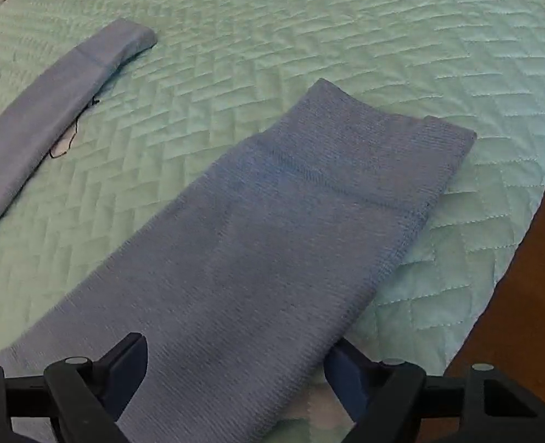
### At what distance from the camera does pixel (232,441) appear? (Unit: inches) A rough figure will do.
5 inches

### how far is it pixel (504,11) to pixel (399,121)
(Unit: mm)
144 millimeters

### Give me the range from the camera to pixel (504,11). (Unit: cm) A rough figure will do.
22 centimeters

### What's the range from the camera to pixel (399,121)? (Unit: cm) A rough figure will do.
18 centimeters

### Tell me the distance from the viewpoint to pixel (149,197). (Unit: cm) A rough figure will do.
22 centimeters

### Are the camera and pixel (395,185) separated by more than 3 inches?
yes

